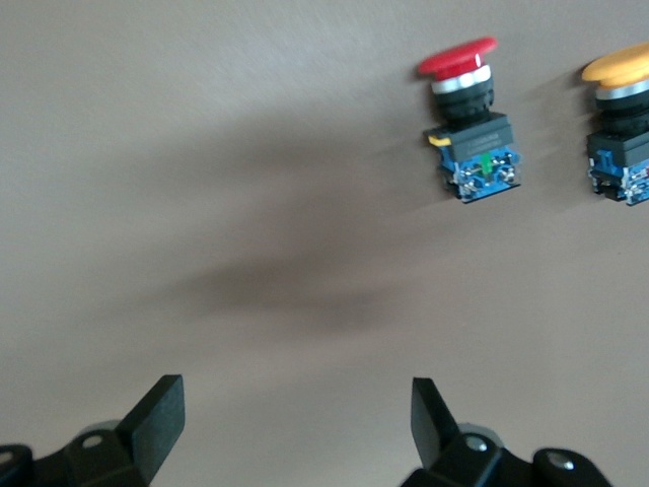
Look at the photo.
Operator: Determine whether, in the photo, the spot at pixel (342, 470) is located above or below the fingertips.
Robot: Below.
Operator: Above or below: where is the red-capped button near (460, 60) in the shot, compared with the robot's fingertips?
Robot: Above.
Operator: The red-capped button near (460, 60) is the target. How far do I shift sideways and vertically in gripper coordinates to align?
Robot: Right 7.6 centimeters / up 14.6 centimeters.
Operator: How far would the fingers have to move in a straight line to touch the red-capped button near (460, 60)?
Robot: Approximately 17.0 centimeters.
